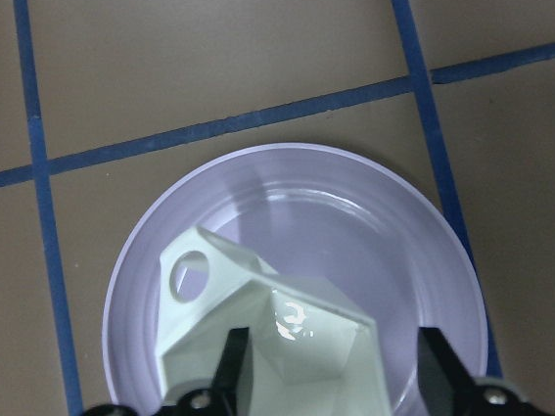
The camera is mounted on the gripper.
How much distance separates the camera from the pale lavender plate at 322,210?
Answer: about 253 millimetres
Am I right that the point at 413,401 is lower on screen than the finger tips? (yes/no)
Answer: yes
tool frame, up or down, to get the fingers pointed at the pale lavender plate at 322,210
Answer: up
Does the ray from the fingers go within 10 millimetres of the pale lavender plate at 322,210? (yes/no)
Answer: no
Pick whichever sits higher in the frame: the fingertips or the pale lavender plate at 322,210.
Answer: the pale lavender plate at 322,210
